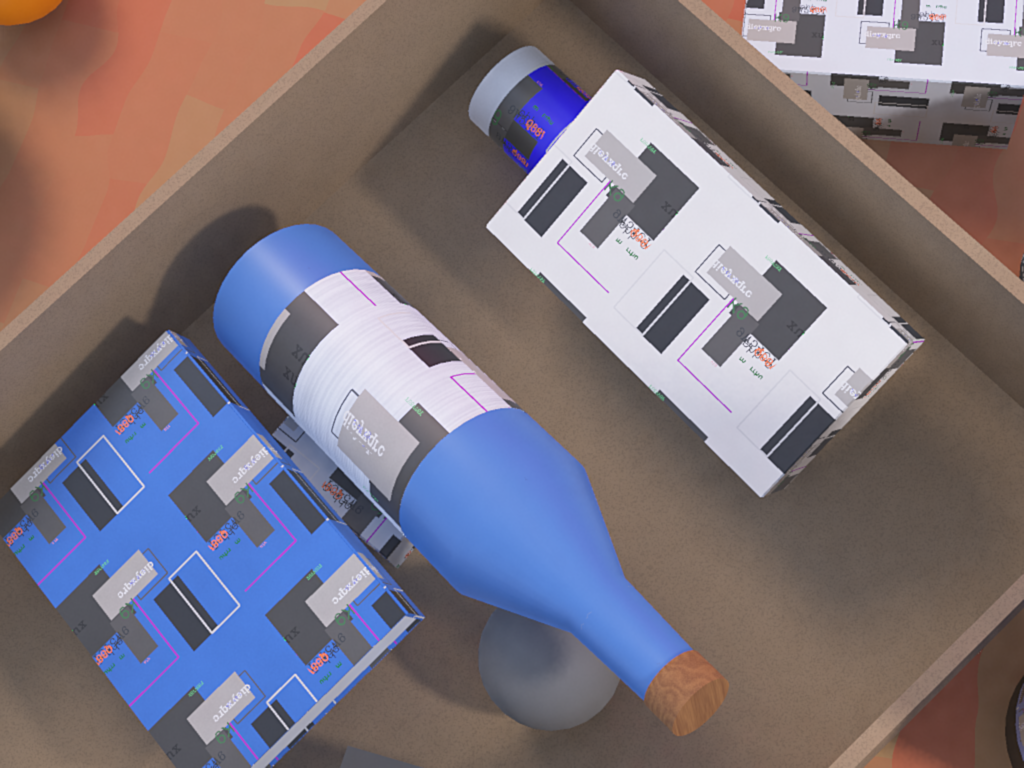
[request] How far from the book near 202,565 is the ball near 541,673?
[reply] The ball near 541,673 and the book near 202,565 sit about 16.3cm from each other.
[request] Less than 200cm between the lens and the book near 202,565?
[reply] Yes
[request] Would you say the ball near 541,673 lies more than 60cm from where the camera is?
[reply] Yes
